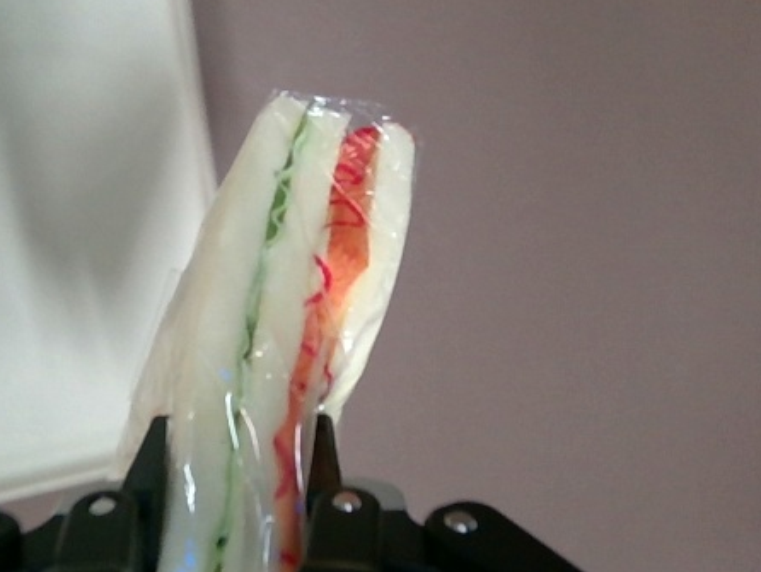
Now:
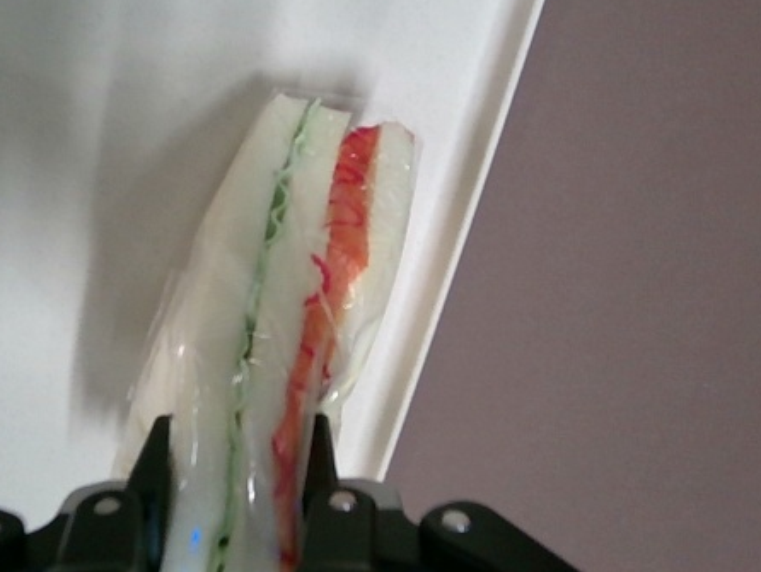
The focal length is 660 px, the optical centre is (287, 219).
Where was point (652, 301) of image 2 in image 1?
[392, 90]
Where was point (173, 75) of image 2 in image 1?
out of view
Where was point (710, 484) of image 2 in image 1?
[531, 226]
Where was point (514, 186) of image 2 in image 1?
[231, 38]
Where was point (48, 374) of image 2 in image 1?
out of view
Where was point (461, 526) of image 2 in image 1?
on the gripper
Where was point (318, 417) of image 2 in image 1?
on the gripper
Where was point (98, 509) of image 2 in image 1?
on the gripper
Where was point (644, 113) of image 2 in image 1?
out of view
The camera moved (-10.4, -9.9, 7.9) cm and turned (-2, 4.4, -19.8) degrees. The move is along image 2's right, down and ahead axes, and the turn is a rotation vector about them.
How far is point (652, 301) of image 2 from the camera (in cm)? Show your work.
Match in image 1: (392, 90)
Lens distortion: small
Without the rotation = (392, 90) rotated by (2, -4.4, 19.8) degrees = (383, 102)
Shift in x = 383 − 652 = -269 px
Pixels from centre = 383 − 287 = 96 px
Depth = (focal length × move right − pixels from centre × move ahead) / shift = (660 × (-10.4) − 96 × 7.9) / (-269) = (-6864 − 758.4) / (-269) = -7622.4 / (-269) = 28.3 cm
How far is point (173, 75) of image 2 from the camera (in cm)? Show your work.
Match in image 1: out of view, so can't triangulate
Depth by eye ≈ 21.0 cm
